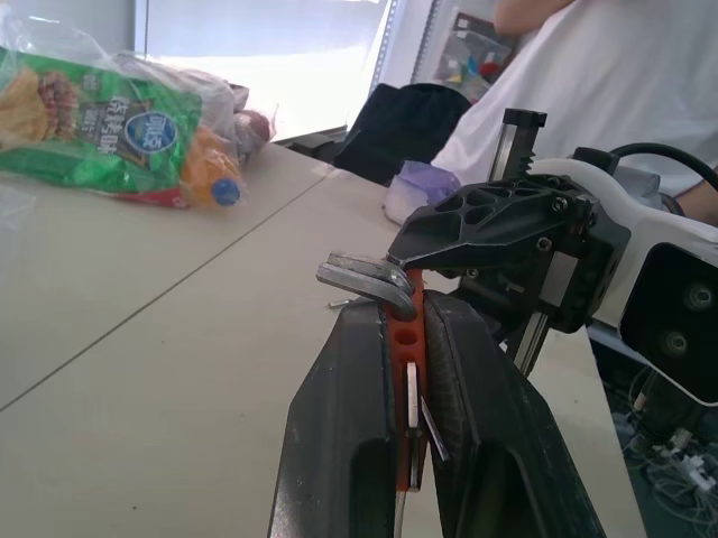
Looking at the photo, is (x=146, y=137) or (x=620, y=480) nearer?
(x=620, y=480)

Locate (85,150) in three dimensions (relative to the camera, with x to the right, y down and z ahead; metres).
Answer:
(-0.278, -0.122, 0.442)

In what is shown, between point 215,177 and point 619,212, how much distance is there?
1.279 ft

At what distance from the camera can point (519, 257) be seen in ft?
0.438

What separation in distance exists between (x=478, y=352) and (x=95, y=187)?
0.487 meters

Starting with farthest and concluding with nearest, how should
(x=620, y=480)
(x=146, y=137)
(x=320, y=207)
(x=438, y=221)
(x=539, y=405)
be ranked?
(x=320, y=207) > (x=146, y=137) > (x=620, y=480) > (x=438, y=221) > (x=539, y=405)

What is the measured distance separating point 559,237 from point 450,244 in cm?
5.2

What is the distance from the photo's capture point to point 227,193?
458mm

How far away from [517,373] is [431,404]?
0.047ft

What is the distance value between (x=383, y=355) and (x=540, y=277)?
0.103m

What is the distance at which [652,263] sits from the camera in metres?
0.139

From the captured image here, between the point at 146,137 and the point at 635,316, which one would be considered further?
the point at 146,137

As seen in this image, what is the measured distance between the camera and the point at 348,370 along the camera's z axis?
0.067 m

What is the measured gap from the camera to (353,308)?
3.27 inches

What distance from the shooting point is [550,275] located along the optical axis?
5.94 inches

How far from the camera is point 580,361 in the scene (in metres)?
0.451

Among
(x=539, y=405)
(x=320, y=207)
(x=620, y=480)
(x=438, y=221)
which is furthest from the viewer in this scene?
(x=320, y=207)

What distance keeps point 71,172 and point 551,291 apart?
1.568 ft

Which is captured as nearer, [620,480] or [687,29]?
[620,480]

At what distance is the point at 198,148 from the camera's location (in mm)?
452

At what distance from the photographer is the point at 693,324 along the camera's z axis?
132 mm

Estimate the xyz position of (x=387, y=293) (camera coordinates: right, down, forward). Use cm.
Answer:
(0.5, 0.4, 8.4)

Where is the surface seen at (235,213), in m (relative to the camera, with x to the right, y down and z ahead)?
(-0.144, -0.067, 0.511)
